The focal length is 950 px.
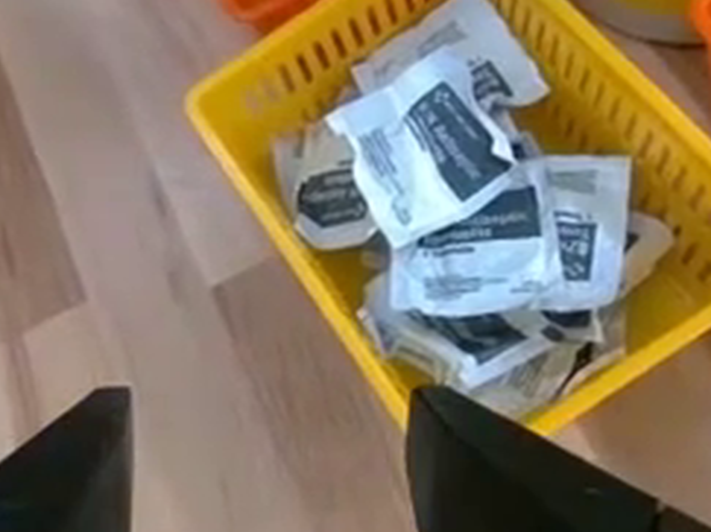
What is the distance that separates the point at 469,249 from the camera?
0.967 ft

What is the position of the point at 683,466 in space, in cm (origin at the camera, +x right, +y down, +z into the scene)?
(9.6, 6.0, 30.4)

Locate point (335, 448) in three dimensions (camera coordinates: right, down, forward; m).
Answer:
(-0.008, 0.061, 0.323)

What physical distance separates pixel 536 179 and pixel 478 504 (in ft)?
0.747

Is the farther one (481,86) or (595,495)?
(481,86)

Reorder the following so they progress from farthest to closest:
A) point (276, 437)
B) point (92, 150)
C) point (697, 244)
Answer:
point (92, 150) > point (276, 437) > point (697, 244)

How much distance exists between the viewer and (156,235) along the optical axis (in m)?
0.361

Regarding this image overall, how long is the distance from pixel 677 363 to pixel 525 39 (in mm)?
114

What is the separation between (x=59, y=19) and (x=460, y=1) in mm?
183

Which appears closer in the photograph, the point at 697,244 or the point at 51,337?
the point at 697,244

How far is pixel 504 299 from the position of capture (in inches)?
11.08

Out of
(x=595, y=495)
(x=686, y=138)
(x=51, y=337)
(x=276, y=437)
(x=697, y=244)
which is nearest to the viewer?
(x=595, y=495)

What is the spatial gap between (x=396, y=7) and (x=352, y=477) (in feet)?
0.524

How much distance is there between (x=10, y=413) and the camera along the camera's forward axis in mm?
344

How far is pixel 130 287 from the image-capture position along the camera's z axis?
0.355 meters

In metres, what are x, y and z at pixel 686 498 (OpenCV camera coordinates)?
(0.096, 0.069, 0.301)

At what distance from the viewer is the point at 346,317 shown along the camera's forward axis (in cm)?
27.7

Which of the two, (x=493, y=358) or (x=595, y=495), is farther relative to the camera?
(x=493, y=358)

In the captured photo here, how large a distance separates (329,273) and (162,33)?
5.77 inches

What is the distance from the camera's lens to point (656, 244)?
12.23 inches

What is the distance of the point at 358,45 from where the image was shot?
1.099ft

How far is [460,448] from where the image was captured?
3.59 inches

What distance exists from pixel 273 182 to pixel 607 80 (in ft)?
0.376
